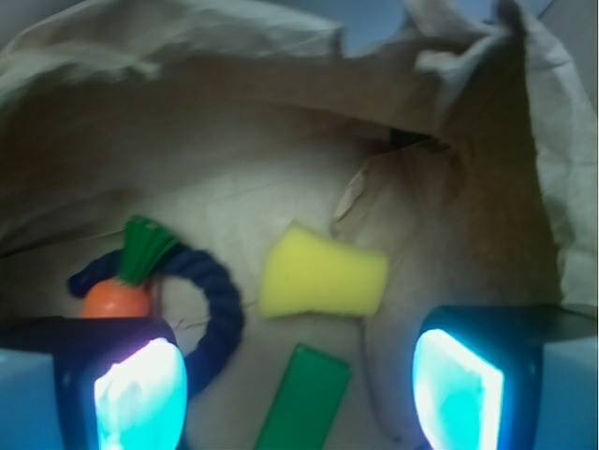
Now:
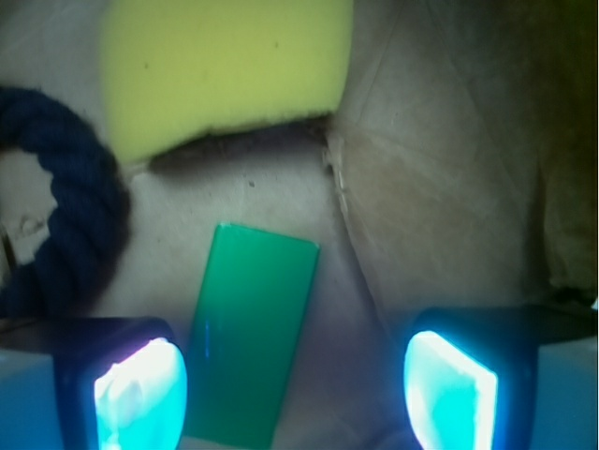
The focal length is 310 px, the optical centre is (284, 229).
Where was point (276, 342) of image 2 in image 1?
[318, 423]
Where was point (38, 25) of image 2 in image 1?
[206, 205]
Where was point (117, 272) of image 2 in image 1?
[229, 362]
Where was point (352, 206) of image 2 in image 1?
[372, 348]
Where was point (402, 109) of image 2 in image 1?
[409, 294]
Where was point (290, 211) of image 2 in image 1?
[335, 343]
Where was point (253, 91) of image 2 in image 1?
[335, 301]
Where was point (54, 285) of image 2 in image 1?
[204, 370]
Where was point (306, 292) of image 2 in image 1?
[340, 397]
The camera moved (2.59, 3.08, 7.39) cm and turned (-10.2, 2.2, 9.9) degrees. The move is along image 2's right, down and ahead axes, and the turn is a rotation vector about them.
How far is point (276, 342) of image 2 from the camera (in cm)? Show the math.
Same point in image 1: (318, 423)
Lens distortion: small
With the camera's turn undone = (318, 423) rotated by (10.2, -2.2, -9.9) degrees = (329, 346)
Parallax in x = 329 − 276 = 53 px
Pixels from centre = 329 − 284 = 45 px
Depth = (focal length × move right − pixels from centre × move ahead) ÷ parallax = (310 × 2.59 − 45 × 7.39) ÷ 53 = (802.9 − 332.55) ÷ 53 = 470.35 ÷ 53 = 8.9 cm
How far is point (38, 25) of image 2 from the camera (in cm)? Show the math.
Same point in image 1: (206, 205)
Lens distortion: too large to triangulate
Depth by eye ≈ 8.7 cm
